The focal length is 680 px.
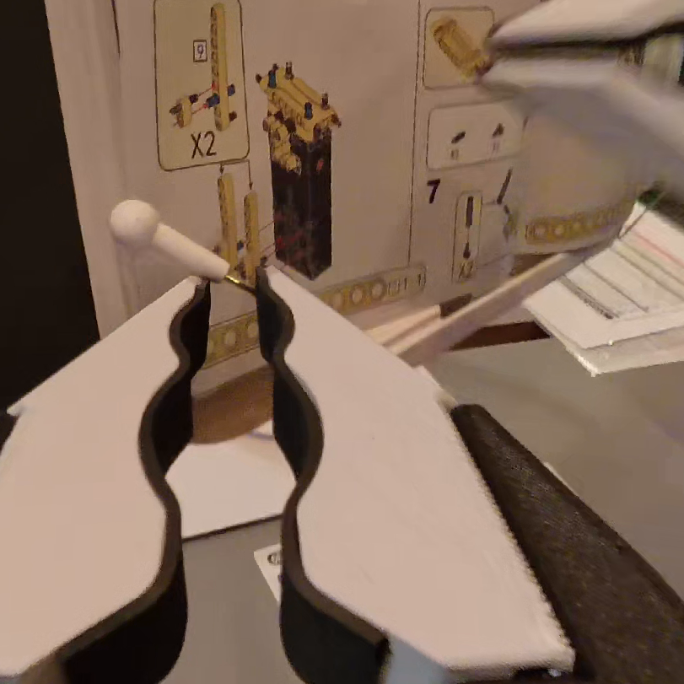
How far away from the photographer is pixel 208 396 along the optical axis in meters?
0.17

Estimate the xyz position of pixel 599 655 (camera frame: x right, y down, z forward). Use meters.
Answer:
(0.024, 0.030, 0.069)

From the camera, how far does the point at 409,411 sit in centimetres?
9.8

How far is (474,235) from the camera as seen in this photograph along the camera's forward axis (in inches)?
9.24

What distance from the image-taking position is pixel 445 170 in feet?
0.71

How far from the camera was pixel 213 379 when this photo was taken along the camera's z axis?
171mm

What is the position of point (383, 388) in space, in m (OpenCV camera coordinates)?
(0.005, 0.007, 0.102)

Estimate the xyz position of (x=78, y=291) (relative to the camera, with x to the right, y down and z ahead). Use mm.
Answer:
(-57, -10, 137)

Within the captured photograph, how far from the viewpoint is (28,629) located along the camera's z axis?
6.2 cm

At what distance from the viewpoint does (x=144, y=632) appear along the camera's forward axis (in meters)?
0.07

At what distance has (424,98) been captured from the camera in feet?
0.66

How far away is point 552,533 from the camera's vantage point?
8.2 cm
